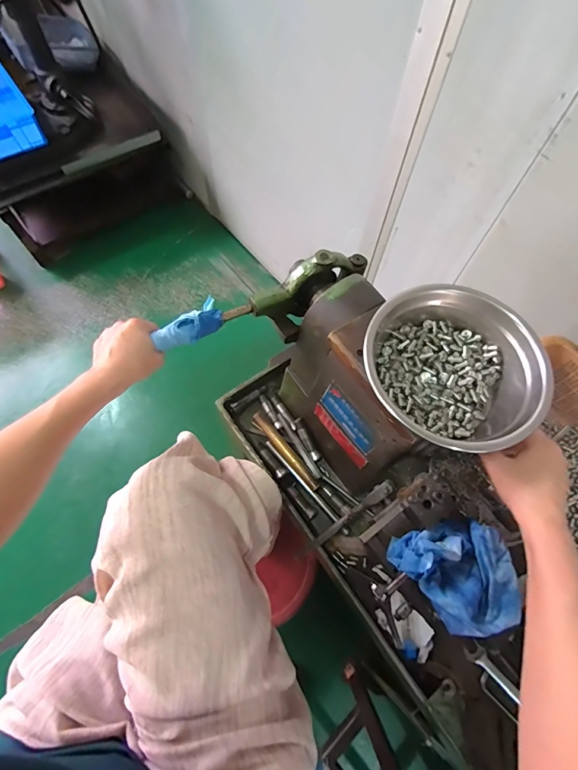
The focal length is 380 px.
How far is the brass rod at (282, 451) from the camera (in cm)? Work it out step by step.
Opposite edges: (254, 414), (316, 490)
Physical size: about 16.3 cm
Apparent size = sqrt((316 - 254)^2 + (490 - 414)^2) = 98 px
Depth = focal length * physical size / apparent size = 380 * 16.3 / 98 = 63.2 cm
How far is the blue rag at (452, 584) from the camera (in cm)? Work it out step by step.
Opposite edges: (386, 557), (511, 557)
Physical size: about 12.4 cm
Apparent size = 511 - 386 = 125 px
Depth = focal length * physical size / apparent size = 380 * 12.4 / 125 = 37.7 cm
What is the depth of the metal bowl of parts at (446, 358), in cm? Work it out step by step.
Opposite edges: (365, 369), (552, 369)
Physical size: about 18.9 cm
Apparent size = 552 - 365 = 187 px
Depth = focal length * physical size / apparent size = 380 * 18.9 / 187 = 38.4 cm
